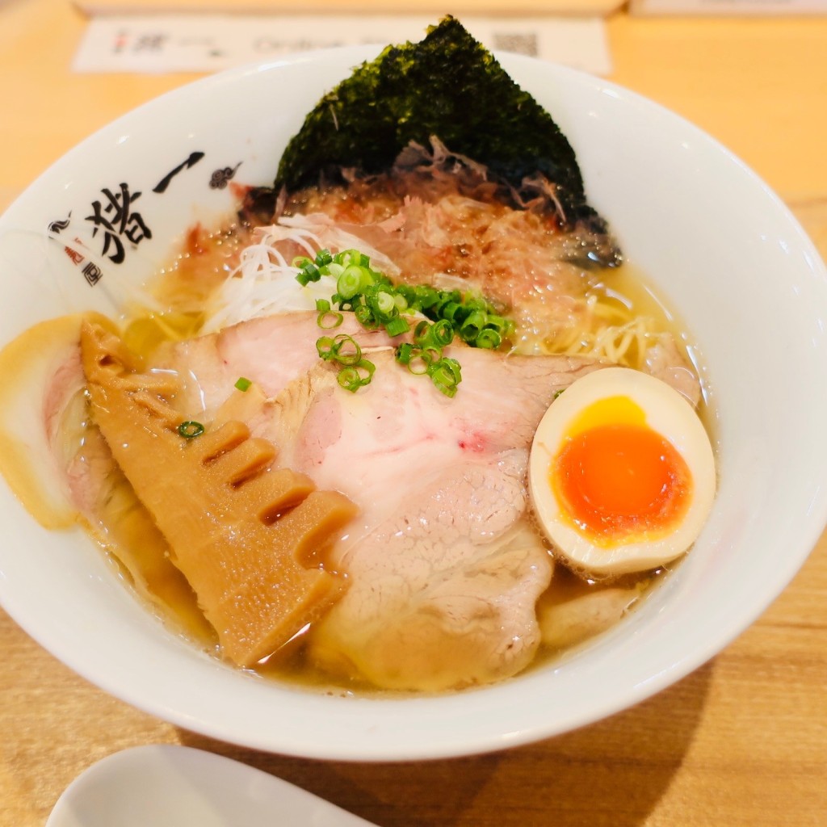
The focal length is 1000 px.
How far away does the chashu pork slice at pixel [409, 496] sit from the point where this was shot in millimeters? 248 millimetres
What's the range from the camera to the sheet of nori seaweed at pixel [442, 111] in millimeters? 293 millimetres
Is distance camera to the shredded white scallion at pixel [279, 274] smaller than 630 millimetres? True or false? True
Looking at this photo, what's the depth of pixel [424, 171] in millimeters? 309 millimetres
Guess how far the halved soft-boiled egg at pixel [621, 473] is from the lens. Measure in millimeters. 245 millimetres
